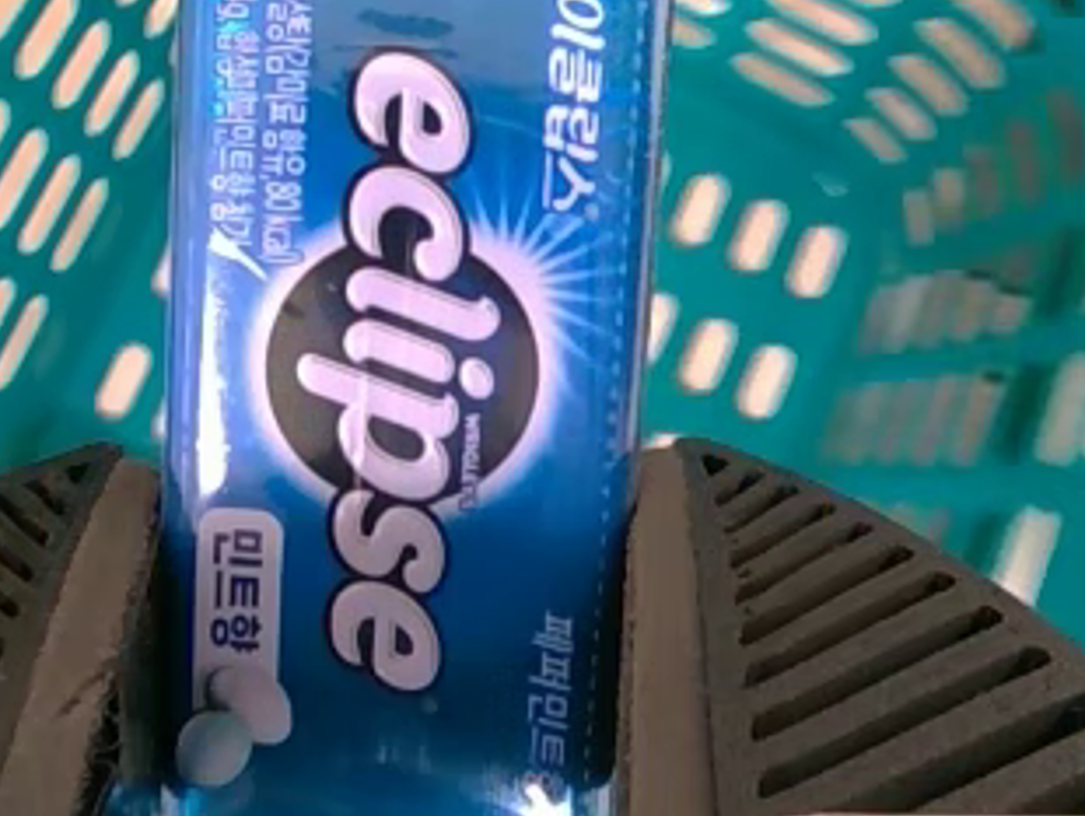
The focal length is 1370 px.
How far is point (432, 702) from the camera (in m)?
0.112
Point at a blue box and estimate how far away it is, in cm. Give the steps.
Position in the image: (421, 99)
Endpoints: (168, 375), (636, 399)
Apparent size = sqrt((636 - 168)**2 + (399 - 375)**2) = 469 px
True size ~ 3.8 cm
Depth = focal length * true size / apparent size = 1370 * 3.8 / 469 = 11.1 cm
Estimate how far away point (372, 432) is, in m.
0.110
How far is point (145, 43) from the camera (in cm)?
34.8
